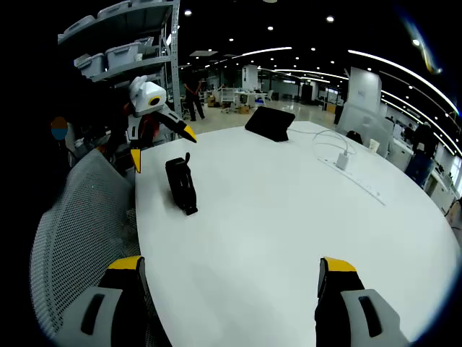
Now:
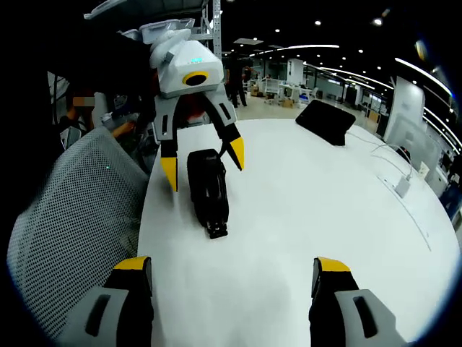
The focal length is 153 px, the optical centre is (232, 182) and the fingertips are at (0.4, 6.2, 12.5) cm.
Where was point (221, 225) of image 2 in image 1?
[192, 205]
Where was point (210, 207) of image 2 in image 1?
[183, 194]
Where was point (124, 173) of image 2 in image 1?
[115, 183]
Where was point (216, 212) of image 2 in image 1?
[188, 195]
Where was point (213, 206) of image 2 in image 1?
[185, 192]
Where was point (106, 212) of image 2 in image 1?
[108, 212]
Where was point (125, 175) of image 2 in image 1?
[116, 185]
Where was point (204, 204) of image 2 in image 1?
[180, 191]
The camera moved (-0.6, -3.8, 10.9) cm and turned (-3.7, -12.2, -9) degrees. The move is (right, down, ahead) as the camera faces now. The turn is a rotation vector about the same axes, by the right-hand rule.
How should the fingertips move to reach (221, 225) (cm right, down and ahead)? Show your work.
Same point in image 1: (192, 205)
Lens distortion: small
Corrected for the turn = (192, 205) rotated by (3.7, 12.2, 9) degrees = (223, 191)
Disparity in y = 191 - 225 = -34 px
Pixels from centre = 191 - 182 = 9 px
Depth = (focal length × move down - pixels from centre × move ahead) / disparity = (153 × (-3.8) - 9 × 10.9) / (-34) = (-581.4 - 98.1) / (-34) = -679.5 / (-34) = 20.0 cm
Right of the camera = (x - centre x) × depth / focal length = (221 - 232) × 20.0 / 153 = -1.4 cm
Down from the camera = (y - centre y) × depth / focal length = (225 - 182) × 20.0 / 153 = 5.6 cm
Offset = (right, down, depth) - fingertips = (-1.4, 5.6, 20.0) - (0.4, 6.2, 12.5) = (-1.8, -0.6, 7.5) cm
Between the fingers? no
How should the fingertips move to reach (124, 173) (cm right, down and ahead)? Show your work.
Same point in image 1: (115, 183)
Lens distortion: too large to triangulate
Depth ≈ 24.3 cm
Right of the camera ≈ -21.0 cm
Down from the camera ≈ -1.9 cm
Offset = (right, down, depth) - fingertips = (-21.0, -1.9, 24.3) - (0.4, 6.2, 12.5) = (-21.4, -8.1, 11.8) cm
Between the fingers? no
